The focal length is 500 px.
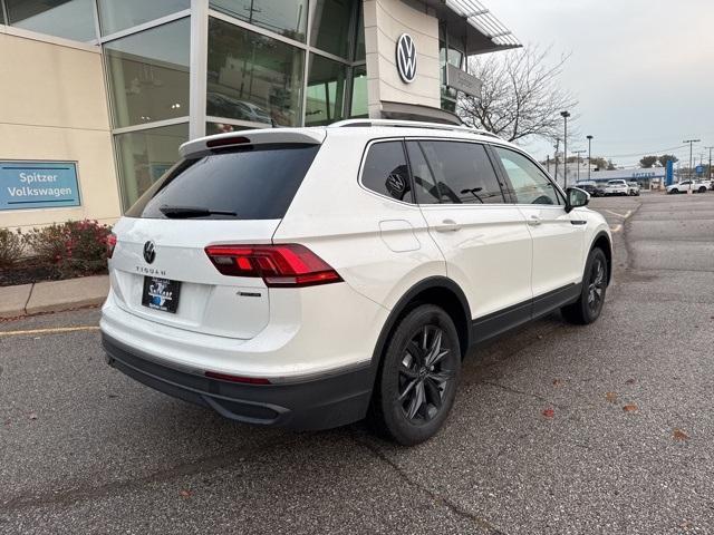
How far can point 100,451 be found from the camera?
9.77 feet

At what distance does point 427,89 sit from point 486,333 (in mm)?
13717

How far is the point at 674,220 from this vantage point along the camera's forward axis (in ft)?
55.1

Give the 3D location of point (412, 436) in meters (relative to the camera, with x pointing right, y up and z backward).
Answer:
(0.31, -0.96, -2.85)

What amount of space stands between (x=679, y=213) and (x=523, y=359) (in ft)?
63.2

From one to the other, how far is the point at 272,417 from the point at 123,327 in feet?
3.92

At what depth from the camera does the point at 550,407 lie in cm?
339

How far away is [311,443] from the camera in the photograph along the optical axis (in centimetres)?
303

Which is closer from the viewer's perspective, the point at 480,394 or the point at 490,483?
the point at 490,483

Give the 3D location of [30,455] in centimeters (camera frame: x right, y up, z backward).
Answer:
(-193, -111, -296)

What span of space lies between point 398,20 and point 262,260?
44.6 ft

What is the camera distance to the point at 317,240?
7.60 feet

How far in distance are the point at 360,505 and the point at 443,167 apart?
208 centimetres

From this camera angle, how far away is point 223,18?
973 cm

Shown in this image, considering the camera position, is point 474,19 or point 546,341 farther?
point 474,19

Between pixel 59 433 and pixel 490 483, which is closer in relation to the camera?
pixel 490 483

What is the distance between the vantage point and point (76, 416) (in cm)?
345

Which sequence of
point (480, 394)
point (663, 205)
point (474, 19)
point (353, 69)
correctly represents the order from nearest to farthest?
point (480, 394), point (353, 69), point (474, 19), point (663, 205)

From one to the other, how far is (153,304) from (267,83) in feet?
31.6

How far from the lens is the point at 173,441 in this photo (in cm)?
307

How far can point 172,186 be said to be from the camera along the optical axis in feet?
9.84

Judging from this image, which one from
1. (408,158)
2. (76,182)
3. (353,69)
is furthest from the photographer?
(353,69)

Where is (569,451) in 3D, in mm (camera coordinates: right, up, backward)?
(1203, -1045, -2828)
